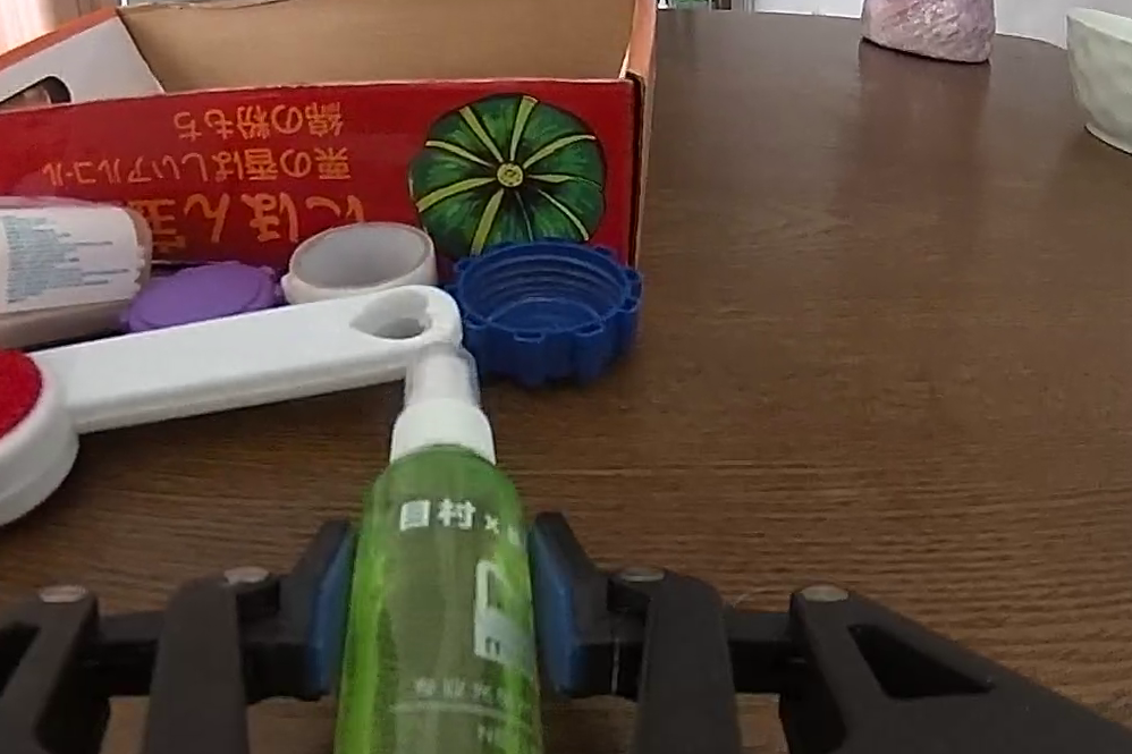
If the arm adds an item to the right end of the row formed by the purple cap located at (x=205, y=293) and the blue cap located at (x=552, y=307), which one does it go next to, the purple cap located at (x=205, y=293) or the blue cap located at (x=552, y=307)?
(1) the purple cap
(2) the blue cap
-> 2
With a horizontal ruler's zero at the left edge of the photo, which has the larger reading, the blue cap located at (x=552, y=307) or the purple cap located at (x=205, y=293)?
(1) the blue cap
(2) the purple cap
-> 1
